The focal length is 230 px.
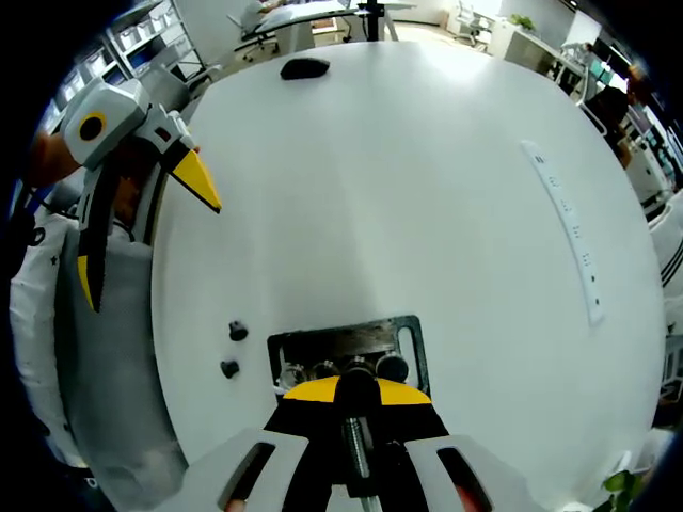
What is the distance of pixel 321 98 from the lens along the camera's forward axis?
0.277 m

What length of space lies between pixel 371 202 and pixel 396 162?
0.063 m

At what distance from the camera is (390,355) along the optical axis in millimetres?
131

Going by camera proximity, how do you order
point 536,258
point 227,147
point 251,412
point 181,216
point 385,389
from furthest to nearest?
1. point 227,147
2. point 181,216
3. point 536,258
4. point 251,412
5. point 385,389

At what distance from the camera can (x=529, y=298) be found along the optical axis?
7.51 inches

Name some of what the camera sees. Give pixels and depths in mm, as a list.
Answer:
- vials (294, 376): 141 mm

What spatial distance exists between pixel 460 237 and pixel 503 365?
139 mm

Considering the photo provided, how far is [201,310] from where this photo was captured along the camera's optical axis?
0.206m

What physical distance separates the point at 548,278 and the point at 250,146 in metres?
0.420

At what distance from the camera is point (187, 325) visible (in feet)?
0.664

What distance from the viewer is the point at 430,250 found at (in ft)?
0.685

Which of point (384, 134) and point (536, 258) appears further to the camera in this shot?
point (384, 134)

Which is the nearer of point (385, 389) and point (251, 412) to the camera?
point (385, 389)

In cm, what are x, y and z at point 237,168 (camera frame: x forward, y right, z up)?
(24.9, -15.3, 14.0)

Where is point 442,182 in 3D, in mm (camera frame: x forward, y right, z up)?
(226, 100, 102)

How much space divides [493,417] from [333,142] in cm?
36.3

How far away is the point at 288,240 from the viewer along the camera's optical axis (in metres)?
0.218

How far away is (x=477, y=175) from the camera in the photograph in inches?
8.98
